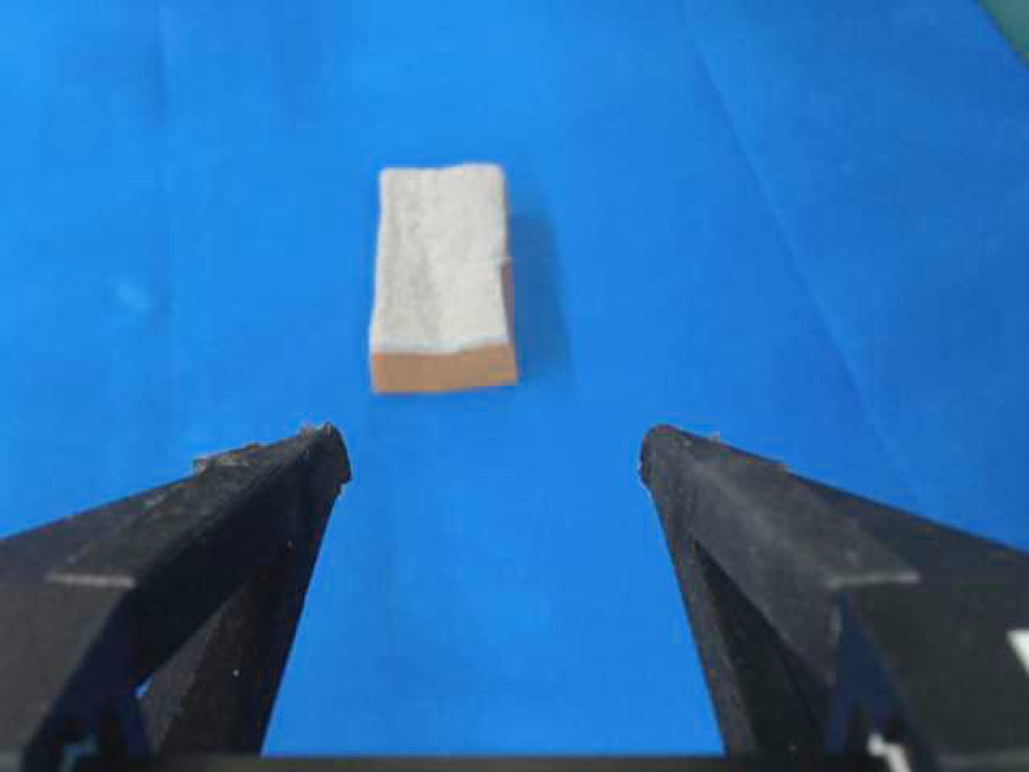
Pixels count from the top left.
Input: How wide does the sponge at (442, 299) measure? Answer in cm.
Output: It's about 6 cm across.
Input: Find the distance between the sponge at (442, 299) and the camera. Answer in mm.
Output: It's about 425 mm away.
